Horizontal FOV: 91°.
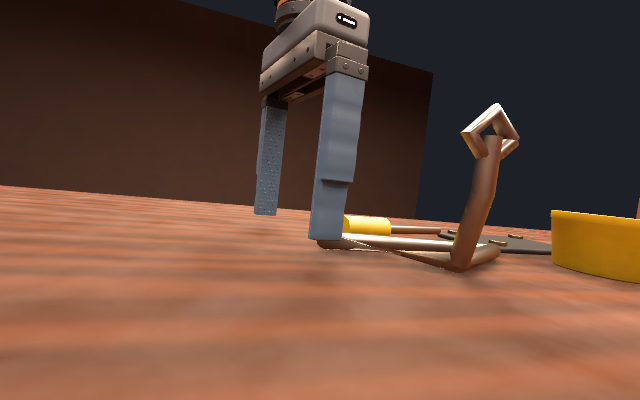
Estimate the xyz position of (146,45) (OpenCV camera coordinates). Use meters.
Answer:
(-2.458, -2.189, 4.455)

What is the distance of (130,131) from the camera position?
4477mm

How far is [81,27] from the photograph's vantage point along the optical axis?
418.5 cm

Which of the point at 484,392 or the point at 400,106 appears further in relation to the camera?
the point at 400,106

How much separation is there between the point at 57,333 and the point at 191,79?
5.27 m

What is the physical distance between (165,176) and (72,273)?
5.04 m

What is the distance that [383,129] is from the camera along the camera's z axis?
19.229ft

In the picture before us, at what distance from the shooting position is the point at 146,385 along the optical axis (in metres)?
0.08

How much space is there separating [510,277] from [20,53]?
5.78 meters

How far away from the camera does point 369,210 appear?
5.91 metres

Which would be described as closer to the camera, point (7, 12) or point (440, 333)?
point (440, 333)

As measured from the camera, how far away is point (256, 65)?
16.367ft

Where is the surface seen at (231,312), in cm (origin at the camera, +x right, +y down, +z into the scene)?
(-3.6, 4.6, 12.8)

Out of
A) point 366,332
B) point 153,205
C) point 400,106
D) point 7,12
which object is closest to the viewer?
point 366,332

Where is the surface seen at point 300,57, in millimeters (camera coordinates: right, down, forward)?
(-15, -111, 244)

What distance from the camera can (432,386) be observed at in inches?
3.68

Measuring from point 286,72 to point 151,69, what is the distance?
5.17m

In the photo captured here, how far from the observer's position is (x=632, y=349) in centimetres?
13.7

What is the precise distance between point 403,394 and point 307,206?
17.705 feet

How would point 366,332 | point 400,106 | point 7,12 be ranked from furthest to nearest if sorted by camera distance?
point 400,106
point 7,12
point 366,332

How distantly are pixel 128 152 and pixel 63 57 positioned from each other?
4.615ft

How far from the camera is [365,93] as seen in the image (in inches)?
223.38

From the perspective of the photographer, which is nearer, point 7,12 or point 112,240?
point 112,240
